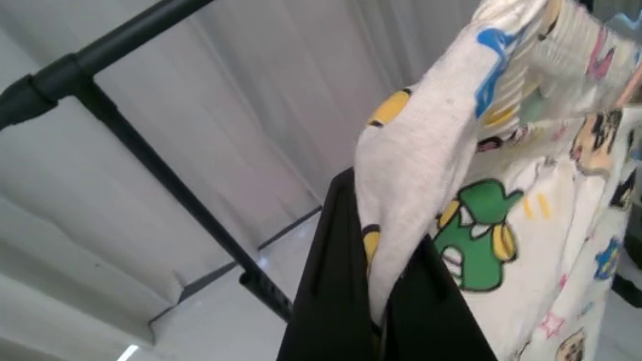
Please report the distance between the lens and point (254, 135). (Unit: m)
1.42m
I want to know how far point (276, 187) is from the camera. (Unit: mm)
1594mm
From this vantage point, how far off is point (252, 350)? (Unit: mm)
1386mm
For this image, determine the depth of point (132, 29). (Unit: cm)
40cm
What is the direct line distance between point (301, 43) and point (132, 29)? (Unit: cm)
98cm
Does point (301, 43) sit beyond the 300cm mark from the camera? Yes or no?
no
